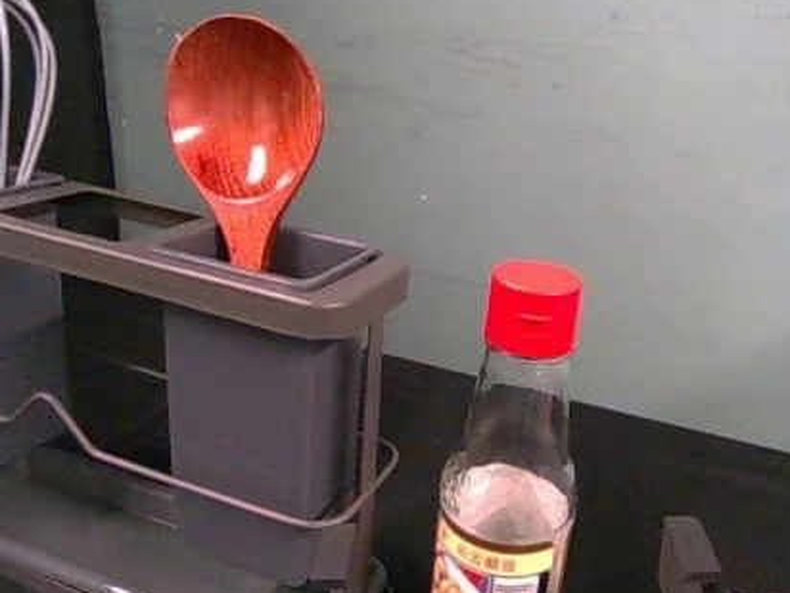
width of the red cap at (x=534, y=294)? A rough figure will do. 27 mm
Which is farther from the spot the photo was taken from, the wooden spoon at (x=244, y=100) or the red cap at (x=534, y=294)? The wooden spoon is farther.
